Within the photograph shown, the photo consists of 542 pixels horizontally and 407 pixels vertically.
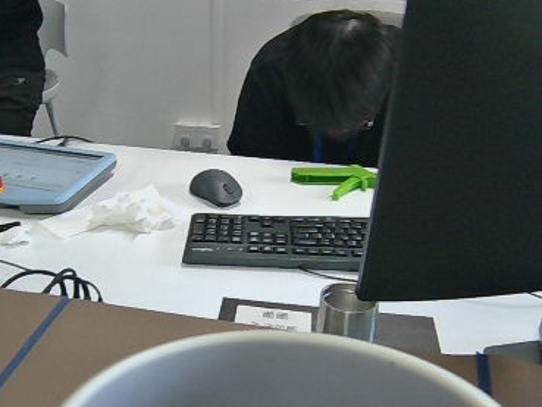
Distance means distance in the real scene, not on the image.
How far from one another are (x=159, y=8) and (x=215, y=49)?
0.806ft

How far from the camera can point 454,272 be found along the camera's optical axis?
25.19 inches

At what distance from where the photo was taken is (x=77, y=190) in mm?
1082

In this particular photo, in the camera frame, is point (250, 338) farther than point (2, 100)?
No

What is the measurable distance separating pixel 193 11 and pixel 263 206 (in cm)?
152.2

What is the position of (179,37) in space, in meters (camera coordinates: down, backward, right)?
(-0.603, -2.492, -0.333)

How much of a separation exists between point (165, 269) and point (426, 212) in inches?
17.01

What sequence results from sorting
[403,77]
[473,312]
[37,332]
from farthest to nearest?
[473,312] → [37,332] → [403,77]

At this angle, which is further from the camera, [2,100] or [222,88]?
[222,88]

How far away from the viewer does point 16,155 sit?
1.206 meters

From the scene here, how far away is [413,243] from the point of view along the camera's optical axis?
614 mm

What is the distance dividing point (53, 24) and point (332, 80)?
0.953 metres

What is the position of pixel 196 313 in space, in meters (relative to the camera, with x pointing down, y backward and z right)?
(0.137, -0.831, -0.092)

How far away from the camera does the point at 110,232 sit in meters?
1.012

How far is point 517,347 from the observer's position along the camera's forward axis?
0.794 meters

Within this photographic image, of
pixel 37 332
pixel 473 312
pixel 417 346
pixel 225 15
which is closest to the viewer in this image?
pixel 37 332

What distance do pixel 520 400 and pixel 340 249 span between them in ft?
1.375

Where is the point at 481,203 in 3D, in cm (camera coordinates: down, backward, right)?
(0.1, -61.0, 18.0)

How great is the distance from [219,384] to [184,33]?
8.030 ft

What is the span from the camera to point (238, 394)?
5.86 inches

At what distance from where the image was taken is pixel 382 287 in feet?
2.074

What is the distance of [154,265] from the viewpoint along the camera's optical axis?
0.933 meters
